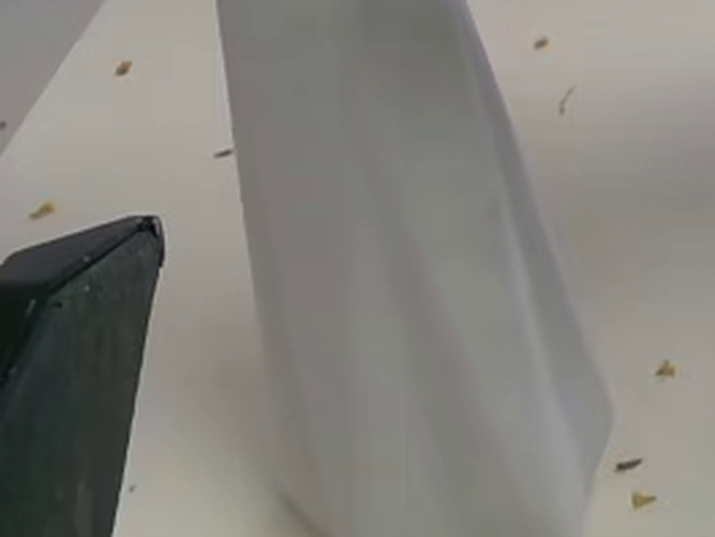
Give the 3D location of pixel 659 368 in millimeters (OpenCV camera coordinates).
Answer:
(83, 27, 290)

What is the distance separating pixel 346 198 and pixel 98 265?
4.25 inches

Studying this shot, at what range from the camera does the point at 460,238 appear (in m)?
0.20

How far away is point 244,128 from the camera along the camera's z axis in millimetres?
196

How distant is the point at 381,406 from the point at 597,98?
9.01 inches

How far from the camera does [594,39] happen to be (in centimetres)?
44.2

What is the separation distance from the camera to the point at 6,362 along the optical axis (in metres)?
0.07

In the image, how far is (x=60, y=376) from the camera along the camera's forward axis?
0.258 ft

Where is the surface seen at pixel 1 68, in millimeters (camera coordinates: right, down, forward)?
(-182, -103, 545)

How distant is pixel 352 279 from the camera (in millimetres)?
202

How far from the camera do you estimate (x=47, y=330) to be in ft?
0.25

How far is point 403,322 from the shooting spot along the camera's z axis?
205 millimetres

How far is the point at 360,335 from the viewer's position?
20.8 centimetres

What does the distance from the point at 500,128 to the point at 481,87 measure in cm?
1.1

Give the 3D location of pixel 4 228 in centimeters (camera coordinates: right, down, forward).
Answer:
(-13.8, -1.7, 42.2)
